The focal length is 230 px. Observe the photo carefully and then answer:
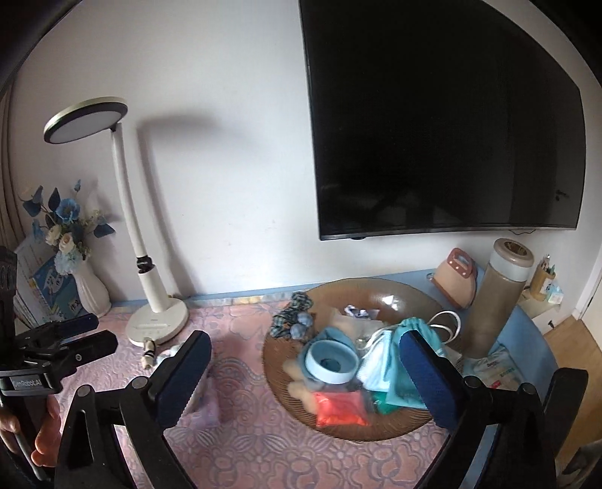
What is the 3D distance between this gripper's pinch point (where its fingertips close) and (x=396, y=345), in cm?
18.8

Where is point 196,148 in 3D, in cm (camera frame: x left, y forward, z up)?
(20.0, 36.2, 21.9)

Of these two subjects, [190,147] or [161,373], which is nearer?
[161,373]

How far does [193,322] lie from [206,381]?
173 mm

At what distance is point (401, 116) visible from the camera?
0.269 meters

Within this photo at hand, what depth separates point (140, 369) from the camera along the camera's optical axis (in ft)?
1.060

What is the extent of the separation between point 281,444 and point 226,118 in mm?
518

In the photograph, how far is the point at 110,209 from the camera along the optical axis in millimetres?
390

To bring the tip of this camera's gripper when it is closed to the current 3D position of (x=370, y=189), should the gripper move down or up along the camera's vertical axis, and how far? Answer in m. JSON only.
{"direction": "up", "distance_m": 0.152}

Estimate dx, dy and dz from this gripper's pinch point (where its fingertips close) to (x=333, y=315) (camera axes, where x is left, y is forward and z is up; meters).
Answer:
(-0.049, 0.247, -0.045)

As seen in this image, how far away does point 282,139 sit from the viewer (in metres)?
0.374

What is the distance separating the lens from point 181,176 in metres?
0.387

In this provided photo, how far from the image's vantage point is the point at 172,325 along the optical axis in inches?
16.03

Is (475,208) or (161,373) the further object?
(475,208)

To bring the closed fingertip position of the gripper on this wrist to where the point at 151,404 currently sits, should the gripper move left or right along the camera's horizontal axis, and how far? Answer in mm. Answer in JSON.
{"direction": "left", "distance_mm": 53}

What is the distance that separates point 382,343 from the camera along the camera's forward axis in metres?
0.278

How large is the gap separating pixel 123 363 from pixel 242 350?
10.35 inches

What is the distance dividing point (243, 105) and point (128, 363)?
0.533 m

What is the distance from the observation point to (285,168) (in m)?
0.405

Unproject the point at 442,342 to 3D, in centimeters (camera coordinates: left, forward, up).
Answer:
(-18.5, 25.6, -10.2)

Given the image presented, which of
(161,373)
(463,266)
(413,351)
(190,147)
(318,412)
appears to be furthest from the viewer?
(463,266)

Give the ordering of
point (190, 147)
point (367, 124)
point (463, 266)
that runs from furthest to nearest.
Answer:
1. point (463, 266)
2. point (190, 147)
3. point (367, 124)

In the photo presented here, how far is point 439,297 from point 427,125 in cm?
36.5

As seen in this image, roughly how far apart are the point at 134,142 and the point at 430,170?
55.7 cm

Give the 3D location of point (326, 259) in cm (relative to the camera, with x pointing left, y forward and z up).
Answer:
(-5.2, 51.5, 1.4)

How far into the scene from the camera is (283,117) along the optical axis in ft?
1.154

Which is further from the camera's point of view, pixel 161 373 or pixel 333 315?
pixel 333 315
